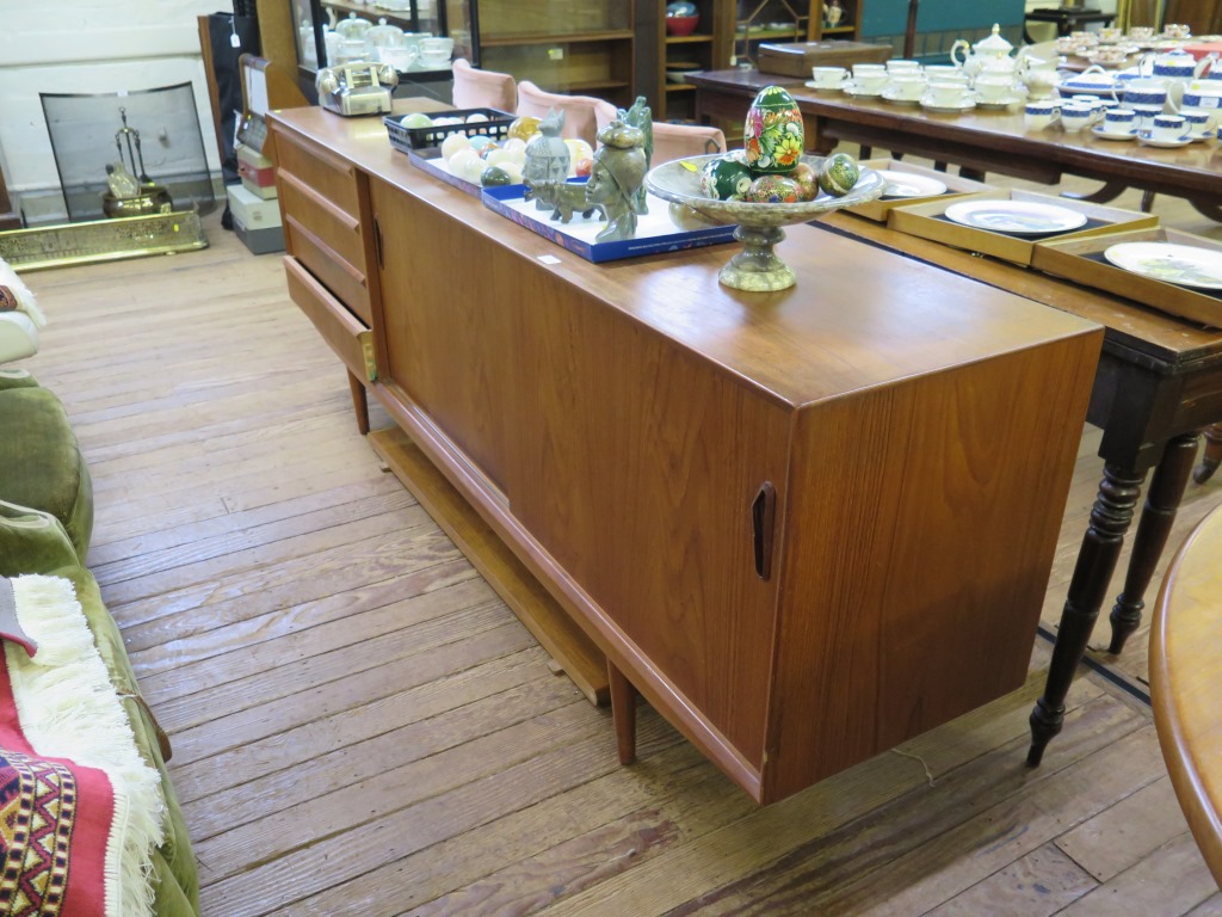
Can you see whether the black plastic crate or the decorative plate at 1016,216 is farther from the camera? the black plastic crate
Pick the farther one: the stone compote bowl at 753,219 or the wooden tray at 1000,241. the wooden tray
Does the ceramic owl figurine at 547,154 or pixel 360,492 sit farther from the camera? pixel 360,492
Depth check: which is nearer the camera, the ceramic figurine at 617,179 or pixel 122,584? the ceramic figurine at 617,179
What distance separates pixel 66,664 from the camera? 2.34 metres
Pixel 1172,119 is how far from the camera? 3.53 metres
